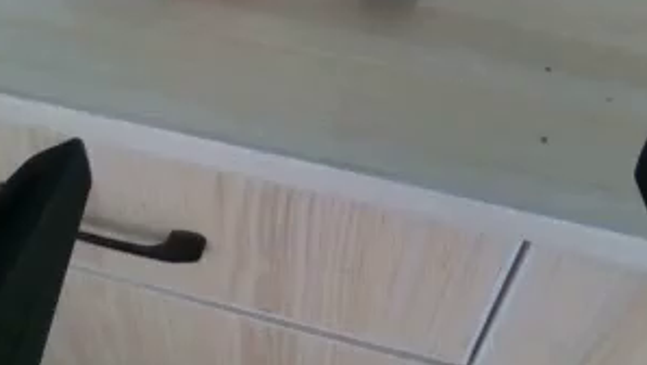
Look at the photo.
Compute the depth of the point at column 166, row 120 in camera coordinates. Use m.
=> roughly 0.342 m
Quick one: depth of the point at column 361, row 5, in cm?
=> roughly 40.9 cm
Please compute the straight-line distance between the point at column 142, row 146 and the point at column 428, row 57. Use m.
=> roughly 0.159 m
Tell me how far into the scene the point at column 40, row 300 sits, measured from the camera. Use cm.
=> roughly 10.0 cm
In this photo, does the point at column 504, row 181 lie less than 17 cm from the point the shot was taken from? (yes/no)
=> no
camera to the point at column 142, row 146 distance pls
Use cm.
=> roughly 34.4 cm
